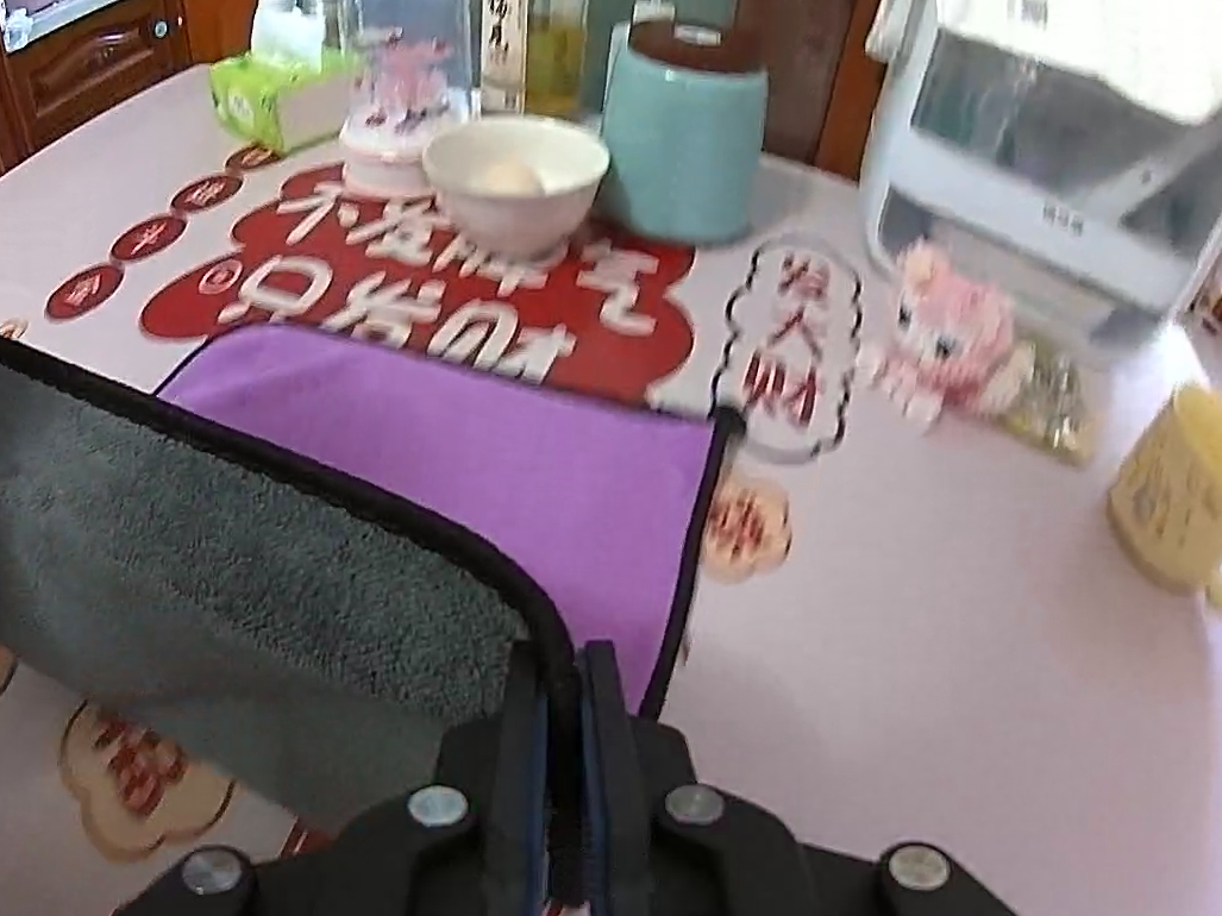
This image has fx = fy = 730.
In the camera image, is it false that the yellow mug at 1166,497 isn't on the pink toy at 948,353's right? Yes.
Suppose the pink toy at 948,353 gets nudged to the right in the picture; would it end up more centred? No.
